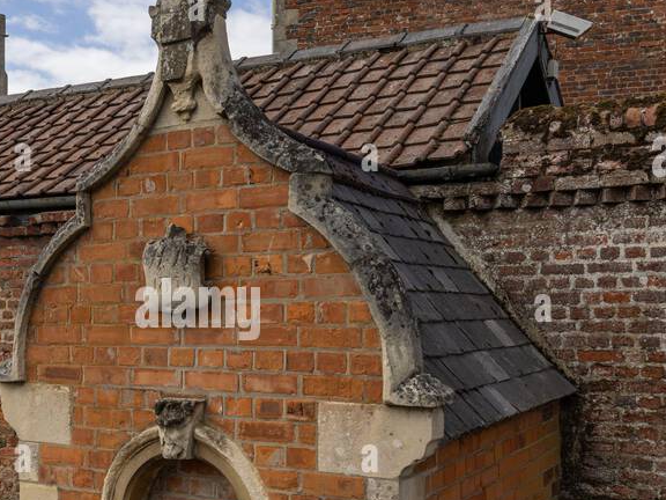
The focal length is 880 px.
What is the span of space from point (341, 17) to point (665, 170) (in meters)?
11.4

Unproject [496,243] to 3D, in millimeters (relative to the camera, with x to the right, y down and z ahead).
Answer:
(1260, -28, 7299)

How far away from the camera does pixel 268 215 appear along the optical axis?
4.75m

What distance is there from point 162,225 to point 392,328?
152 cm

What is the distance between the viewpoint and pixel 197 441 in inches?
186

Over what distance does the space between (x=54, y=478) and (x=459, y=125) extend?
461 centimetres

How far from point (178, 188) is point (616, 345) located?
12.3ft

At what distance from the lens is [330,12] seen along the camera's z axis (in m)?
17.6

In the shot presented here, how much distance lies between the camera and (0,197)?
9.65m

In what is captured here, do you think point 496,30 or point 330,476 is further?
point 496,30

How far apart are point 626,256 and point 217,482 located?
3708 mm

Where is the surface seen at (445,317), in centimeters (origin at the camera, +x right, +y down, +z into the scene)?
(64, 40, 524)

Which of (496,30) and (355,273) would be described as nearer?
(355,273)

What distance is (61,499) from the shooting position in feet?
16.6

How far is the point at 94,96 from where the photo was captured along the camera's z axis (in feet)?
40.3

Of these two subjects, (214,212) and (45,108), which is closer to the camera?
(214,212)

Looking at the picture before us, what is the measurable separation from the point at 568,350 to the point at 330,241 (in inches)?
128

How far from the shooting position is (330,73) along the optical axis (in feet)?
33.6

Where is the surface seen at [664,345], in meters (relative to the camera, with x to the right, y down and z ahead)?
(2.40, 0.73, 6.90)

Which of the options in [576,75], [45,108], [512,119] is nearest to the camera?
[512,119]

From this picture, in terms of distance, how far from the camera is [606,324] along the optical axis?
7.02 meters

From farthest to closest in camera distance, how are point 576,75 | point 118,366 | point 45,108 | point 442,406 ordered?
point 576,75 > point 45,108 > point 118,366 > point 442,406

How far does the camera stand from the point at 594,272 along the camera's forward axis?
23.1 feet
